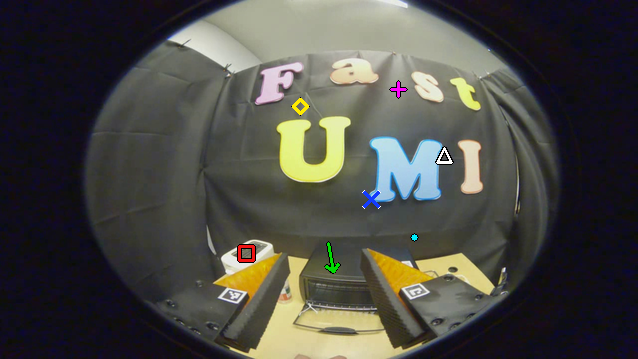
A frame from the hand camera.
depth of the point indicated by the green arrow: 38.6 centimetres
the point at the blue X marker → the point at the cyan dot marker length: 31.6 centimetres
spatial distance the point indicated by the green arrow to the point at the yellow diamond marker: 81.0 centimetres
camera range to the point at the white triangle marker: 57.0 centimetres
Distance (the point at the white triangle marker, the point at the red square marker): 98.2 centimetres
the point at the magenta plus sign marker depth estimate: 59.9 centimetres
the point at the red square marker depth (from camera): 51.5 centimetres
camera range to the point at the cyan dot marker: 62.6 centimetres
